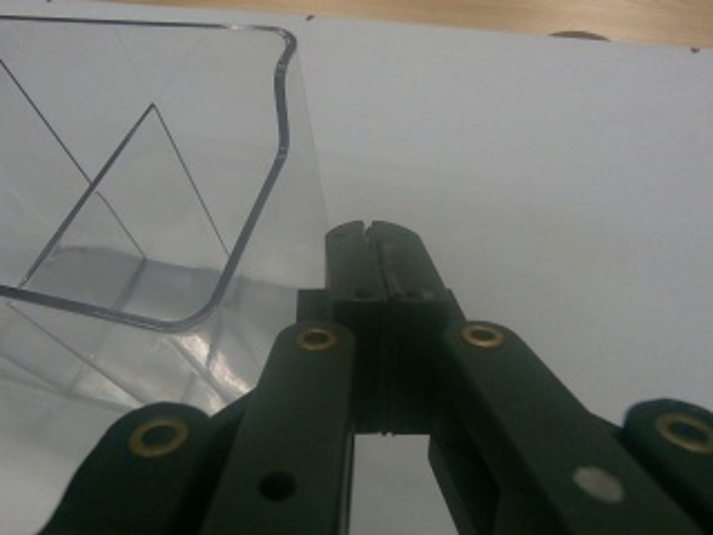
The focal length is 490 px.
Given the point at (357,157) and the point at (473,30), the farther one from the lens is the point at (473,30).
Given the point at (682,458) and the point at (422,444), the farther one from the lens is the point at (422,444).
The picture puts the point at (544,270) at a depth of 17.9 cm.
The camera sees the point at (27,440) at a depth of 15.5 cm.
